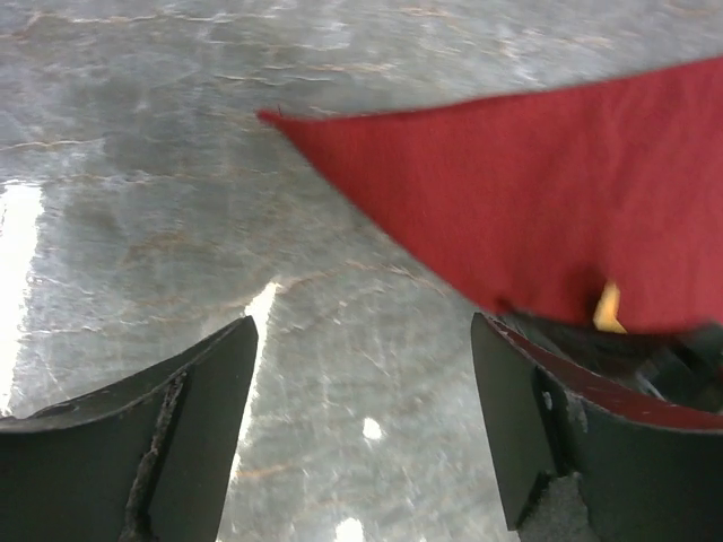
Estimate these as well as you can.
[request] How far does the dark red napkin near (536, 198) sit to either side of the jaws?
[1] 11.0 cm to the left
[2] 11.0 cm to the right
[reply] 2
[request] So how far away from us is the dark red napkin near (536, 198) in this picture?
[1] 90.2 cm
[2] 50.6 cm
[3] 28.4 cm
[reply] 3
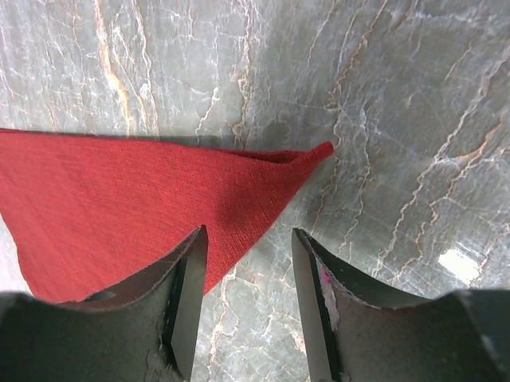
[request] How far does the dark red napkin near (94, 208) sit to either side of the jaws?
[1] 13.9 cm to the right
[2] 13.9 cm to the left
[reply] 2
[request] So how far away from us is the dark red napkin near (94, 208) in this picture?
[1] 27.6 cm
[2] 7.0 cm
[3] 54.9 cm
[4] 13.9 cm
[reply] 1
